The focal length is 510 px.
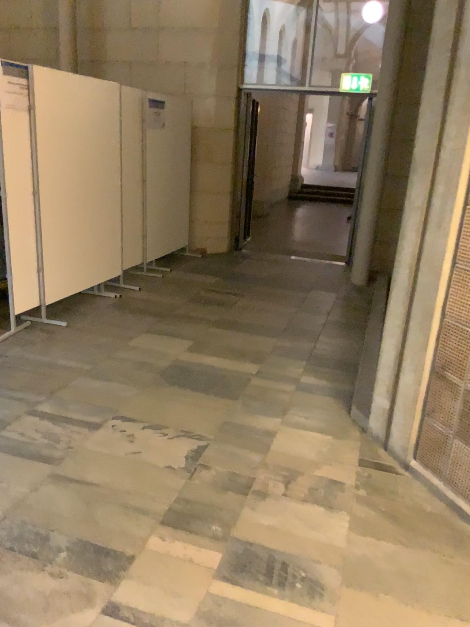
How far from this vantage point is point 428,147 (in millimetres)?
2312

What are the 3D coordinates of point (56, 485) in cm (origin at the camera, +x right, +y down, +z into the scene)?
(-80, 80, 231)

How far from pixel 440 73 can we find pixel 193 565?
2264mm

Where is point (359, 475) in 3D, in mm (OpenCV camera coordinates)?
(618, 828, 2529)

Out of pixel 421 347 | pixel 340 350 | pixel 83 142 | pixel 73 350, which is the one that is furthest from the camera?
pixel 83 142

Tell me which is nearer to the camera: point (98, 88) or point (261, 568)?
point (261, 568)

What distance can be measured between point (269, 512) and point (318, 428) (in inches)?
31.1

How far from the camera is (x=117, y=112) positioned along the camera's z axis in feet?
15.9

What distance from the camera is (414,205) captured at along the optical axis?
2.39 m

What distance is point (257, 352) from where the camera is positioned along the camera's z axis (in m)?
3.92

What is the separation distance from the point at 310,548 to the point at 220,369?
1668mm

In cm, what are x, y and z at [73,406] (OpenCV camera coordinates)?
(-93, 58, 299)

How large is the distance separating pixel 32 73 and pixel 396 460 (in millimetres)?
3499

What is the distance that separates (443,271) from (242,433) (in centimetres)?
135

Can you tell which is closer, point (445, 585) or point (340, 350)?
point (445, 585)

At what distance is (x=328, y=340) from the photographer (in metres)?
4.24

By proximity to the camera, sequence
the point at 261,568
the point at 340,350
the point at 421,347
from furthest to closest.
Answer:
the point at 340,350 → the point at 421,347 → the point at 261,568

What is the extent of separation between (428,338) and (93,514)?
1.68 meters

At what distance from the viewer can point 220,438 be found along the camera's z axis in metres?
2.78

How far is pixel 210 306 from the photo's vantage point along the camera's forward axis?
4.88 meters

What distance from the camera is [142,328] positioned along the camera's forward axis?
4.25m

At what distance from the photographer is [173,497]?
230 centimetres
